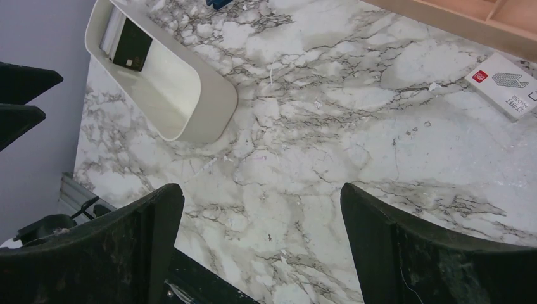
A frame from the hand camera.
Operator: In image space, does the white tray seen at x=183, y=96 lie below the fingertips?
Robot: no
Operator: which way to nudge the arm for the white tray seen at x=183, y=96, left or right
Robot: left
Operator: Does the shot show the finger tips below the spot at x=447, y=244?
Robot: no
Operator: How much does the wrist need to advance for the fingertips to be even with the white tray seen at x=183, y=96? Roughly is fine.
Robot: roughly 290 mm
